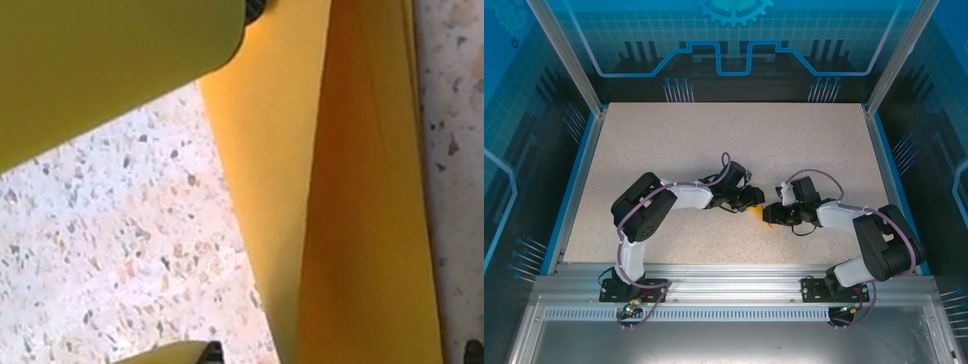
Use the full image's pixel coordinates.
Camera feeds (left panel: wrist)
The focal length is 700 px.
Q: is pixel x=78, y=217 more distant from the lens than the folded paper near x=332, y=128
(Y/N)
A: Y
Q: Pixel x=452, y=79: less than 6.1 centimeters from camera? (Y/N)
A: N
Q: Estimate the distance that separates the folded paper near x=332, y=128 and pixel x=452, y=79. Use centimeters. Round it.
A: Close to 2 centimeters.
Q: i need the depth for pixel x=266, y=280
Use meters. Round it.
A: 0.12 meters.
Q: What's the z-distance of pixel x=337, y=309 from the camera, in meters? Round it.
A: The camera is 0.11 meters from pixel x=337, y=309.
